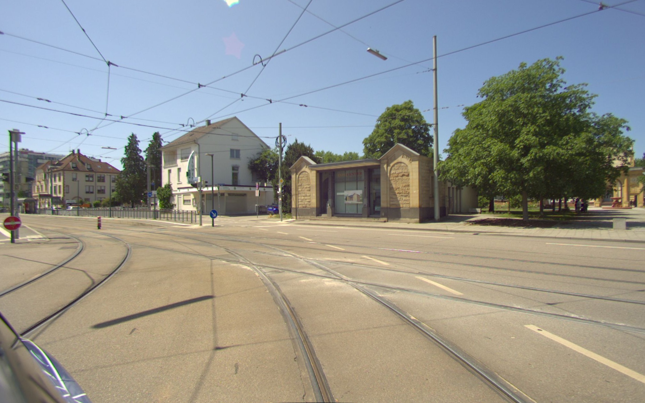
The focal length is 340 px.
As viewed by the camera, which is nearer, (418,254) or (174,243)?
(418,254)

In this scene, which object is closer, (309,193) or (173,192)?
(309,193)

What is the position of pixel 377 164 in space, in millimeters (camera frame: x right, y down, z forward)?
(4366, -2584, 24591)

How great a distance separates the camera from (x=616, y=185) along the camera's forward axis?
18.2 meters

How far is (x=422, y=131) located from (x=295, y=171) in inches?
780

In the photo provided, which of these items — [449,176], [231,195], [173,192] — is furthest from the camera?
[173,192]

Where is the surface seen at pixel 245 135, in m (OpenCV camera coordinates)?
(-10.92, -9.47, 50.43)

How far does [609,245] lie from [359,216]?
16.6 meters

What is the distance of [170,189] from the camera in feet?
167

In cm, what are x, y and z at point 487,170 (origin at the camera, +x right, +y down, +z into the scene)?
(944, -162, 1855)

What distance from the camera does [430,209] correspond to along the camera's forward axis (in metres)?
23.9

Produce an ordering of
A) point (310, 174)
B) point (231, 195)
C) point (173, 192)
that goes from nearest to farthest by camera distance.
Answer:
point (310, 174), point (231, 195), point (173, 192)

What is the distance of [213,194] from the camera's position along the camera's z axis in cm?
4729

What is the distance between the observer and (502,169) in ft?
63.2

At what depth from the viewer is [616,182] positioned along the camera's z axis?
18.3 m

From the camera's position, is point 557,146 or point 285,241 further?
point 557,146

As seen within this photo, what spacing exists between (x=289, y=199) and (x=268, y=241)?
1878 cm

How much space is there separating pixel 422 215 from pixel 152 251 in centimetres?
1725

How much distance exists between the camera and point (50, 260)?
28.7ft

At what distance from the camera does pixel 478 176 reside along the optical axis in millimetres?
19797

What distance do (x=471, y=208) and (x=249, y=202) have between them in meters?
27.3

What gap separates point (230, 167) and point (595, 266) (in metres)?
46.4

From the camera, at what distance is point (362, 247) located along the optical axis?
10290mm
